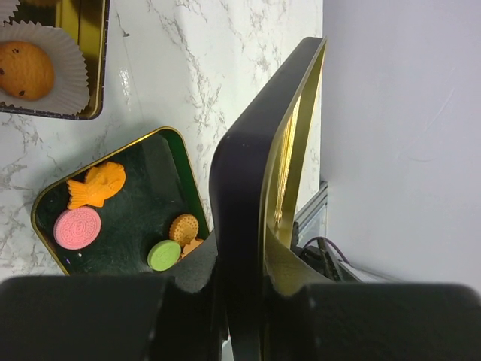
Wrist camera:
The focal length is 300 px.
In photo terms, if a rope tied to the fish-shaped orange cookie seen at (104, 180) is pulled rightwards, does the fish-shaped orange cookie seen at (104, 180) move toward the centre or away from the centre?
Answer:
Toward the centre.
Which way should the fish-shaped orange cookie seen at (104, 180) slide to get farther from the centre of the photo, left or right?
Answer:
Left.
